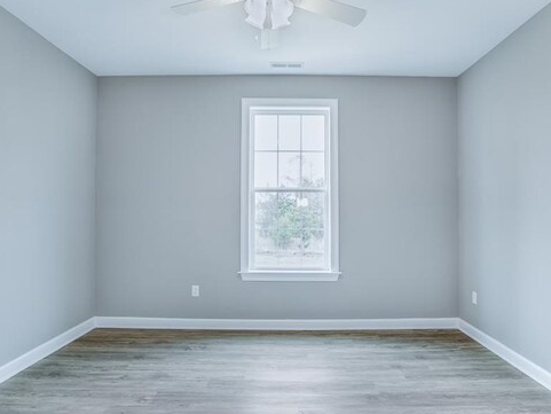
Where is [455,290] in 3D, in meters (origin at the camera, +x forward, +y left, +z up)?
(4.18, -1.84, -0.85)

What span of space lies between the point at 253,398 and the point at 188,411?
408 mm

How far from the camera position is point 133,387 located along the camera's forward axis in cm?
281

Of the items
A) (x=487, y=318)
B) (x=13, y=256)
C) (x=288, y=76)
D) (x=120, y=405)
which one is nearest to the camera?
(x=120, y=405)

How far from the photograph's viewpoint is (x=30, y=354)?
3201 millimetres

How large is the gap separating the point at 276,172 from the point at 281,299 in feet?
4.24

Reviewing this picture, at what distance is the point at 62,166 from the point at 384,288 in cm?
321

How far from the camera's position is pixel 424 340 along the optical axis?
12.4 feet

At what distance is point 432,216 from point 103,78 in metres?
3.63

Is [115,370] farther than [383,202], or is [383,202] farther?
[383,202]

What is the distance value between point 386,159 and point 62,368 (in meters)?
3.37

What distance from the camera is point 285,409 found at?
8.05 ft

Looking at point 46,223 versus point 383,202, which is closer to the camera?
point 46,223

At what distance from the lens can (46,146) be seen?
3435mm

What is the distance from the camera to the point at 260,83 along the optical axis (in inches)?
166

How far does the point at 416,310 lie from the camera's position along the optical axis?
4161 mm

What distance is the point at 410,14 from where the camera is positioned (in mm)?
2922

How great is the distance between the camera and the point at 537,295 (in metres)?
2.87

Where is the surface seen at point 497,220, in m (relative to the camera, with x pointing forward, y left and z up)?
(3.43, -1.86, -0.12)

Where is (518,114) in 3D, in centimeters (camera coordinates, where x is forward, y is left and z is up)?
(313, -186, 71)

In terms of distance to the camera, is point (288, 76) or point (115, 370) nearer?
point (115, 370)

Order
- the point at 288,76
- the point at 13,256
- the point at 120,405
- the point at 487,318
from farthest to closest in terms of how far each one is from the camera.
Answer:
the point at 288,76 → the point at 487,318 → the point at 13,256 → the point at 120,405

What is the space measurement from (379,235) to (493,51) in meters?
1.92
